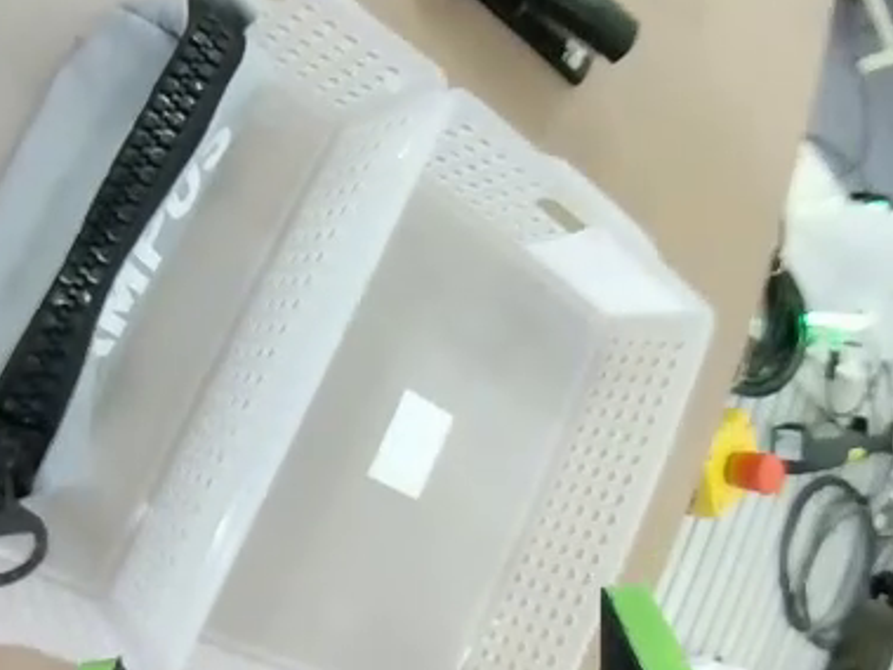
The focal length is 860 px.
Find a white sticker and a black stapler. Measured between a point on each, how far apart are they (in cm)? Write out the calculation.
White sticker: at (413, 444), depth ≈ 45.0 cm
Black stapler: at (569, 20), depth ≈ 43.6 cm
Offset in the image plane ≈ 25.2 cm
Depth offset = 45.0 − 43.6 = 1.4 cm
Distance = √(offset in the image plane² + depth offset²) = √(25.2² + 1.4²) = 25.2 cm
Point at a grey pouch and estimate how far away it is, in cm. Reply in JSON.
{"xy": [135, 67], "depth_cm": 33.7}
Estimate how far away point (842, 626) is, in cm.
92.9
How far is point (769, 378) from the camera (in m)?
0.766
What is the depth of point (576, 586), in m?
0.445
